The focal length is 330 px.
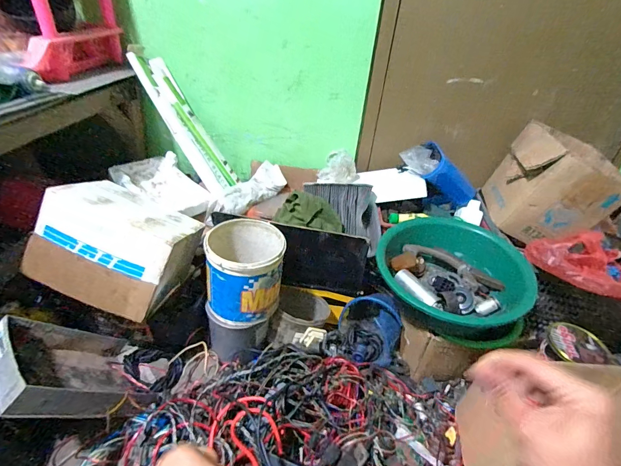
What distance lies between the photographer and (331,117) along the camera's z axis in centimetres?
106.1

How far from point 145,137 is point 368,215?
767 millimetres

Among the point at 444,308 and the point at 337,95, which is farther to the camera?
the point at 337,95

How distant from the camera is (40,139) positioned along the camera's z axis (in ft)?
2.545

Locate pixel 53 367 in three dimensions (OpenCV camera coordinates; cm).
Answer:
(-54.1, 28.4, 73.5)

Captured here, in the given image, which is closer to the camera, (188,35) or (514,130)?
(188,35)

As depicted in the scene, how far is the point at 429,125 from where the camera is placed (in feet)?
3.476

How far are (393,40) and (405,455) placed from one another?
1033 millimetres

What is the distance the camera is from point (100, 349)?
0.861 meters

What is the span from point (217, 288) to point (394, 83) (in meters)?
0.776

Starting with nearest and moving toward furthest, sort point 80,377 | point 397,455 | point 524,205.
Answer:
point 397,455 → point 80,377 → point 524,205

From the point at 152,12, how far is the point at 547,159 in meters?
1.110

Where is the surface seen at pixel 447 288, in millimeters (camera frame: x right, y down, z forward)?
(350, 140, 836)

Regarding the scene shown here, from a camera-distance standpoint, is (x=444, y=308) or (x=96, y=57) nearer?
(x=444, y=308)

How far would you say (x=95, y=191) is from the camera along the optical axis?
0.727 m

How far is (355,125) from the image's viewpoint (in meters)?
1.059

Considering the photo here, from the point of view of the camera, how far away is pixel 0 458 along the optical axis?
2.118ft

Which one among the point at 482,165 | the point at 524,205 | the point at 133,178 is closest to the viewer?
the point at 524,205

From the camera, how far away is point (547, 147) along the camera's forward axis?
83.2 cm

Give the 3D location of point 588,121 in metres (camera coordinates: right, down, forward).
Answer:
(0.858, -0.341, 0.981)

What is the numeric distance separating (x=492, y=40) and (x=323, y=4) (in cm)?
48.7

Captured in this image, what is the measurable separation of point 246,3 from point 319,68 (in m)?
0.254

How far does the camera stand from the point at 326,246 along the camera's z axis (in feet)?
2.924
